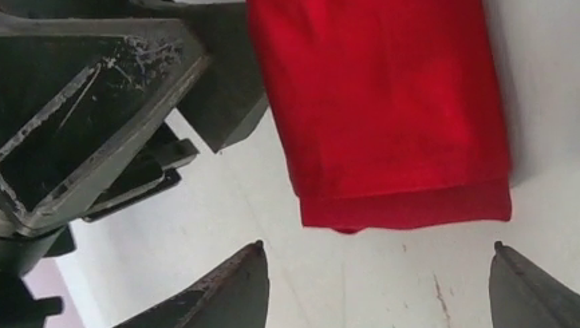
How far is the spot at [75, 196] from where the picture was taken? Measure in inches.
That's 7.6 inches.
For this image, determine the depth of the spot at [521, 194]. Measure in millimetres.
Its depth is about 169 millimetres.
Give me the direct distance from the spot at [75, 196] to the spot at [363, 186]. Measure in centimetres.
Around 9.0 centimetres.
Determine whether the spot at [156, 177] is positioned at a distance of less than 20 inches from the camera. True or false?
true
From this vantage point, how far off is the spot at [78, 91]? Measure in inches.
Roughly 7.4 inches.
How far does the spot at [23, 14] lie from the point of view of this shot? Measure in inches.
Roughly 9.2 inches from the viewpoint.
